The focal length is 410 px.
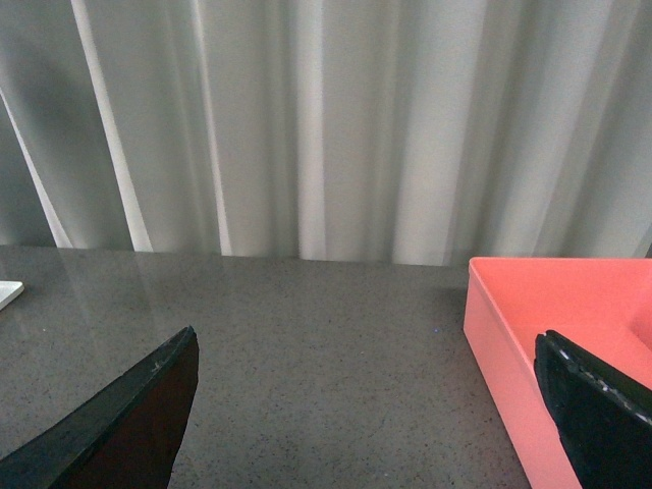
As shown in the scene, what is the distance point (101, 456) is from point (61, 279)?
0.697m

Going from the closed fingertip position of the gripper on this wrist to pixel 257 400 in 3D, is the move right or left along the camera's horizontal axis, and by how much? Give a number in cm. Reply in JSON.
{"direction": "left", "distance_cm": 8.2}

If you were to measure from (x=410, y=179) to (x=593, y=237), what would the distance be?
32.2 centimetres

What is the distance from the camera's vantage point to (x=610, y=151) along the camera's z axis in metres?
0.598

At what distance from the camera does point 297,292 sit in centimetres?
61.6

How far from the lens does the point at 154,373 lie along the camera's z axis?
0.081m

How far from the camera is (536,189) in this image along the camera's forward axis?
60.3 cm

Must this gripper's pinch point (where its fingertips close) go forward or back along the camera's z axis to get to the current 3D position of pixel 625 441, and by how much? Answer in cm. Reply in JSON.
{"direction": "back", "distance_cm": 2.8}

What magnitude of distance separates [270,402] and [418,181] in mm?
389

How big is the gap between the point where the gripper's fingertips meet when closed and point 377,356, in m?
0.414

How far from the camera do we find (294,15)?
53.8 cm

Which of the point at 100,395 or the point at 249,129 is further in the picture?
the point at 249,129

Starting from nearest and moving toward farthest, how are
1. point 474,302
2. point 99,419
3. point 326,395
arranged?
point 99,419 < point 326,395 < point 474,302

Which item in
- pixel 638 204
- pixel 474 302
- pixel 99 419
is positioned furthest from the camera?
pixel 638 204

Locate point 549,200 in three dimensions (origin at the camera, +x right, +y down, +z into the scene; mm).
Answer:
(334, -74, 603)

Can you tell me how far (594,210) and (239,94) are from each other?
581 mm

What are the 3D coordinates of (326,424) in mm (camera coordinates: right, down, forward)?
(0, 178, 411)

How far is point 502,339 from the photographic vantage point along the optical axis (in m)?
0.397

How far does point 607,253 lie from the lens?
0.655 m

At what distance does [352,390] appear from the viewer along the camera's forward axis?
0.449 metres

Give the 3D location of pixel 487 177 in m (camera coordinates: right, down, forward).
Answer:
(0.257, -0.114, 0.644)

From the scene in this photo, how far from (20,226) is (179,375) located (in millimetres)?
837

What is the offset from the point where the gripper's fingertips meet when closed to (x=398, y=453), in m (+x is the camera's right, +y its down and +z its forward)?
(0.061, 0.171, 0.281)

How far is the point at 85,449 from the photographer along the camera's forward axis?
0.206 feet

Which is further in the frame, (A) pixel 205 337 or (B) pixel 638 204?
(B) pixel 638 204

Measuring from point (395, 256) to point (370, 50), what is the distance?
32.8 cm
